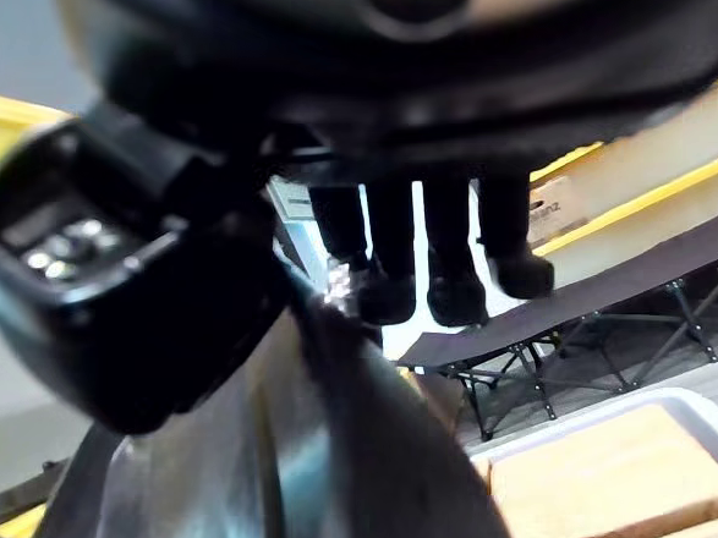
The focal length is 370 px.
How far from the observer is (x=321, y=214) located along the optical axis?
4.41 inches

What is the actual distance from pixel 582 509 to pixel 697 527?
9.5 centimetres

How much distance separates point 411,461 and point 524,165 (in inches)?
2.36

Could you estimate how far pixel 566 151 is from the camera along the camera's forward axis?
0.204 ft

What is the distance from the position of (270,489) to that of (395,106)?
0.247 feet

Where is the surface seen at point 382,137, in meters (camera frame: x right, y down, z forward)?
(0.004, -0.020, 0.057)

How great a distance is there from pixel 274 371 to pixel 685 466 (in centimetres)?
43.6

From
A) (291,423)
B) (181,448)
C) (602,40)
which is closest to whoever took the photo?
(602,40)

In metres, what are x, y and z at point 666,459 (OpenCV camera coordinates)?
(0.299, 0.186, 0.347)

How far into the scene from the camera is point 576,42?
0.04m

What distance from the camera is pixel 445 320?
0.387ft

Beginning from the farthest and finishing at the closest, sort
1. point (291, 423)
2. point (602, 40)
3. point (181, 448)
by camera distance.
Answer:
point (181, 448) > point (291, 423) > point (602, 40)

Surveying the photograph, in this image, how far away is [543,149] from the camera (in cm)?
6.1

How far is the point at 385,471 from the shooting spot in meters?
0.07

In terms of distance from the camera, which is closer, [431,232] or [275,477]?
[275,477]

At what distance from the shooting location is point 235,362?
2.97 inches

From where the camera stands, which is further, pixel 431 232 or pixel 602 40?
pixel 431 232

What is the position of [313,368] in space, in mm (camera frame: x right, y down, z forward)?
(-9, 20, 76)

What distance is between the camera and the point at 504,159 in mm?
64

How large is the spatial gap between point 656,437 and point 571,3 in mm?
494

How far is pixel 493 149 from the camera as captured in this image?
60 mm

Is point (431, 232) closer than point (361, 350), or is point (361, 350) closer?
point (361, 350)

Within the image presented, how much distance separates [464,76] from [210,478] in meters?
0.10
